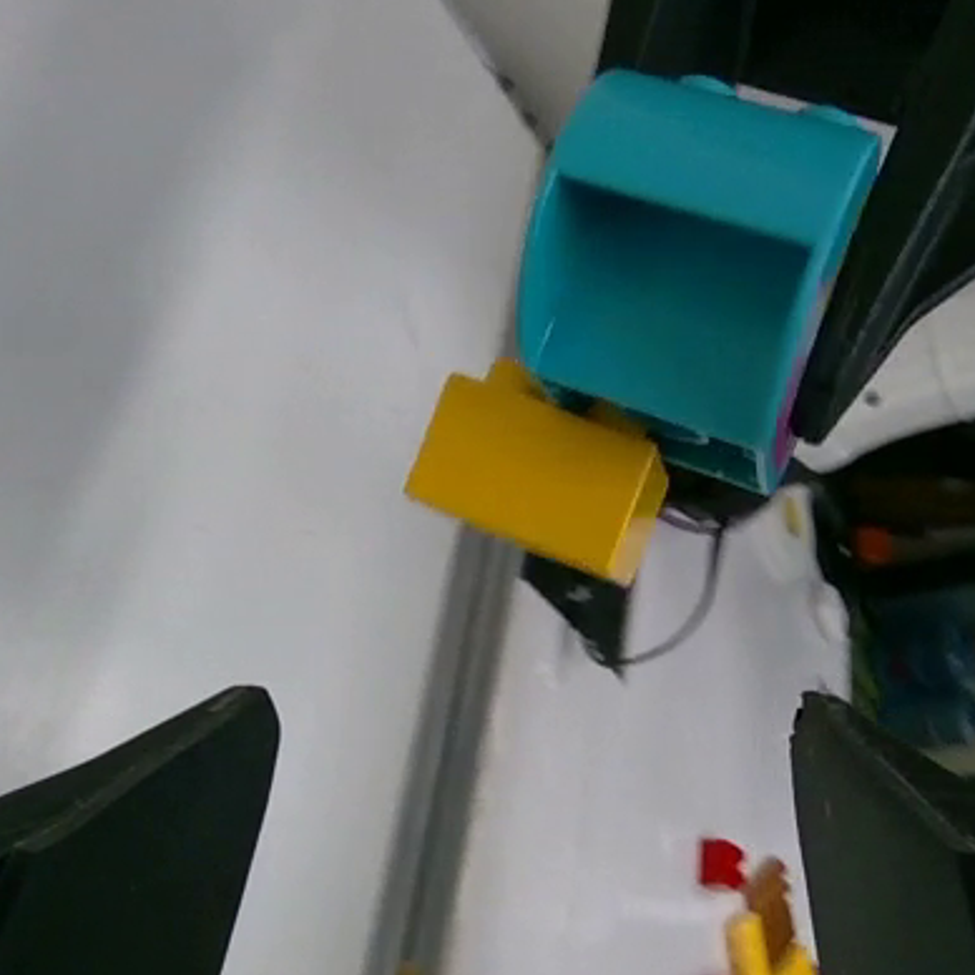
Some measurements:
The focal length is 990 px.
If this photo were mirrored left-to-right, would the teal lego at column 697, row 207 then appear to the left of the yellow lego at column 546, row 478? Yes.
If the teal lego at column 697, row 207 tows the yellow lego at column 546, row 478 behind it, which way is the pair heading in the image, left or right? Right.
If you scatter-plot the objects' pixel coordinates on matplotlib's default y-up axes without inverting them, which of the yellow lego at column 546, row 478 or the teal lego at column 697, row 207 is plotted higher? The yellow lego.
